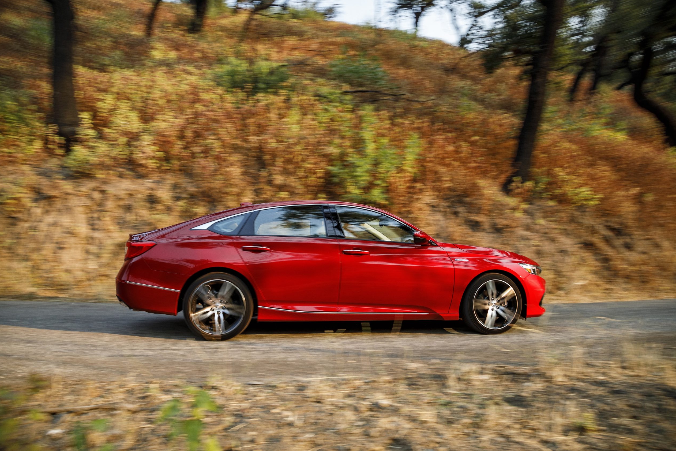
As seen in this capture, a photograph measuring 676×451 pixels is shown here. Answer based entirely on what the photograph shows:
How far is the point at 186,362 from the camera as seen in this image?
4.91 m

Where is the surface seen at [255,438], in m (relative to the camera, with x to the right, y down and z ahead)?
(-0.51, 1.32, 3.28)

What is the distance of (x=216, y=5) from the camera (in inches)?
969

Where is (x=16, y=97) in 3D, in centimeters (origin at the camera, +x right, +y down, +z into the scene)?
(-777, -310, 1277)

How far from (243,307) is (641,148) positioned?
1393 cm

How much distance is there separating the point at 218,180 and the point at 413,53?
542 inches

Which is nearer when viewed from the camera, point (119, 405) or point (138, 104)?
point (119, 405)

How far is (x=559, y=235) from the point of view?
35.1 feet

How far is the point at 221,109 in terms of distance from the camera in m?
13.1

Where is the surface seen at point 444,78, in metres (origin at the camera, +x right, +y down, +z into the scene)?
(3.87, -5.36, 19.23)

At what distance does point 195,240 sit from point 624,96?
26.6 metres

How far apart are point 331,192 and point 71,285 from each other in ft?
16.8

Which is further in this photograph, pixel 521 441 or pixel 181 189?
pixel 181 189

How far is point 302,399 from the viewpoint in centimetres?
394

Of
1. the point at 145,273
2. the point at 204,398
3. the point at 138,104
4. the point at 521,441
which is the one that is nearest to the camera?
the point at 204,398

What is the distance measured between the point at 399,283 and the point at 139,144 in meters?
7.81

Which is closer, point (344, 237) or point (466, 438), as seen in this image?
point (466, 438)

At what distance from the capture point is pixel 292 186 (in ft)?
36.1

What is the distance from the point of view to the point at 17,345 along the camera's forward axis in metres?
5.46

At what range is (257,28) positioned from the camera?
22.3 metres

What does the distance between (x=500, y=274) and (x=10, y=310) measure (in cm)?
650

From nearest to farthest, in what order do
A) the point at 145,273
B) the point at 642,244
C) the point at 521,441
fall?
the point at 521,441 → the point at 145,273 → the point at 642,244

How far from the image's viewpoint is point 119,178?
10783 mm
